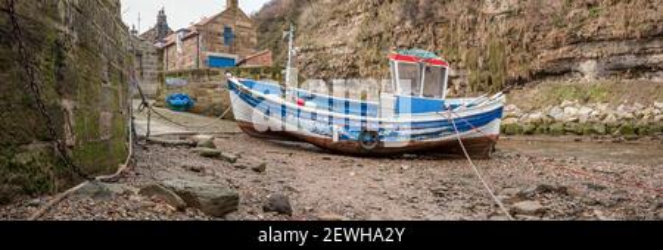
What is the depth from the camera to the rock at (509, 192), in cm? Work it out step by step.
Edge pixels: (499, 192), (519, 192)
Physical span across the line of sight ≈ 28.3 cm
Span in the image = 519 - 499 = 20 px
Focal length ≈ 450 px
Depth = focal length * physical span / span in the image = 450 * 28.3 / 20 = 636.8 cm
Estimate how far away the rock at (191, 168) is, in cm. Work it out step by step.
Edge pixels: (181, 165), (204, 169)
Physical span across the line of sight ≈ 31.4 cm
Span in the image = sqrt((204 - 181)^2 + (169 - 165)^2) = 23 px
Depth = focal length * physical span / span in the image = 450 * 31.4 / 23 = 614.3 cm
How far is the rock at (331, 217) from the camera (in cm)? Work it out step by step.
Edge pixels: (315, 217), (347, 218)
Physical span across the line of sight ≈ 31.0 cm
Span in the image = sqrt((347 - 315)^2 + (218 - 217)^2) = 32 px
Depth = focal length * physical span / span in the image = 450 * 31.0 / 32 = 435.9 cm
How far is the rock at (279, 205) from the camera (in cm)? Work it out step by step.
Edge pixels: (262, 205), (293, 210)
Physical span across the line of sight ≈ 30.1 cm
Span in the image = sqrt((293 - 262)^2 + (210 - 205)^2) = 31 px
Depth = focal length * physical span / span in the image = 450 * 30.1 / 31 = 436.9 cm
